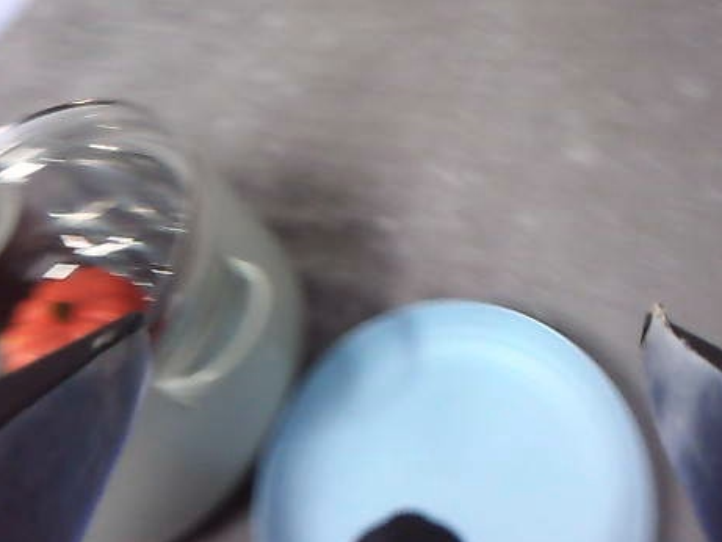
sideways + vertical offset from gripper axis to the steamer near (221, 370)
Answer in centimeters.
Left: 8.0 cm and down: 11.8 cm.
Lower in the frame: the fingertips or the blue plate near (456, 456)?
The blue plate near (456, 456).
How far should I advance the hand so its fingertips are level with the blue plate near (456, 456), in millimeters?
About 189 mm.
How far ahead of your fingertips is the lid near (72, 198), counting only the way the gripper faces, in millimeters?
About 314 mm.
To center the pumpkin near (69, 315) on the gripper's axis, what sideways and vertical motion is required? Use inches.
Left: 7.0 in and down: 5.1 in.
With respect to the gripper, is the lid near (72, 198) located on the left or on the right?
Left.
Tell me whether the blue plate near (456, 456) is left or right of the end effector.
Right.
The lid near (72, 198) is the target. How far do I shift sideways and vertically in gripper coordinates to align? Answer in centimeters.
Left: 21.0 cm and down: 9.6 cm.
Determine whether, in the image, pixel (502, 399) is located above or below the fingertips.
Below.
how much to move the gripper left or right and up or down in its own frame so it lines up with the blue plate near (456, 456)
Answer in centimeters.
Right: 3.2 cm and down: 19.7 cm.
